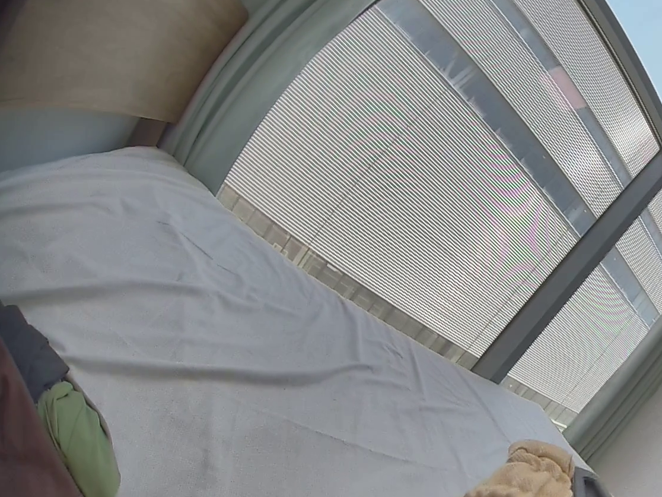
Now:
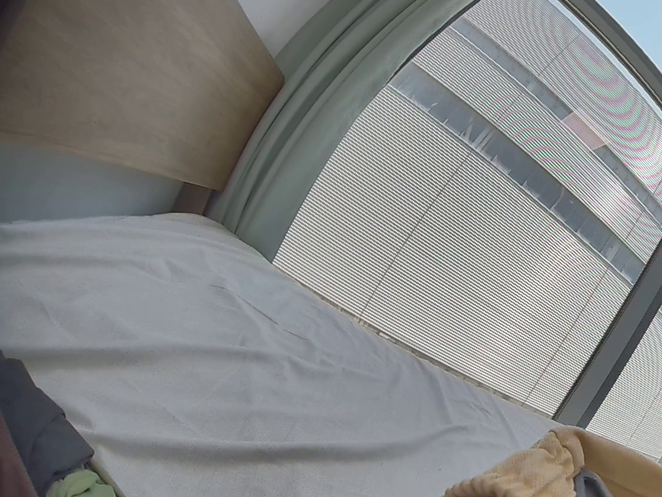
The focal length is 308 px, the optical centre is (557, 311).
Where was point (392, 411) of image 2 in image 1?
[304, 346]
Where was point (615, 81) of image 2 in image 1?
[585, 49]
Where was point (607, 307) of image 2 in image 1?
[537, 270]
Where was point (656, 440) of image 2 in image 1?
[571, 402]
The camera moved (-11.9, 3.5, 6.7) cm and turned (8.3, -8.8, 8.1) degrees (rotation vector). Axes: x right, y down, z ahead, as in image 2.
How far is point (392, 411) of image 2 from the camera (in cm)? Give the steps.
In image 1: (304, 346)
Lens distortion: too large to triangulate
Estimated depth ≈ 53.2 cm
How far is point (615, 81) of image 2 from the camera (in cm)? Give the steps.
In image 1: (585, 49)
Lens distortion: too large to triangulate
Estimated depth ≈ 126.4 cm
